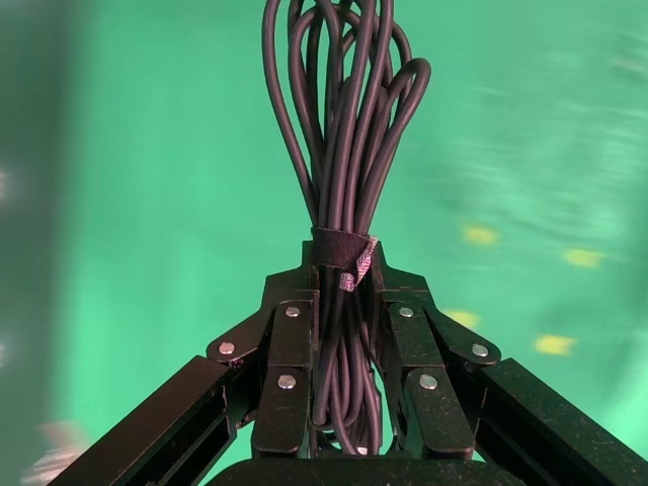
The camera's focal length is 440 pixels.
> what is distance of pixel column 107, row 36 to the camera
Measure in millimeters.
330 millimeters.
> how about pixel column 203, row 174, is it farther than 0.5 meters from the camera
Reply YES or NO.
NO.
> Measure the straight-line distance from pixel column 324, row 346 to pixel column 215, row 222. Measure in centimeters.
21 centimeters.
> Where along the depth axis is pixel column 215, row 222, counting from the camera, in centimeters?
34 centimeters.
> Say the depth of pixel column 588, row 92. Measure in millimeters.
255 millimeters.
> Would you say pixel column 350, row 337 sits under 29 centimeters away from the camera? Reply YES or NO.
YES.
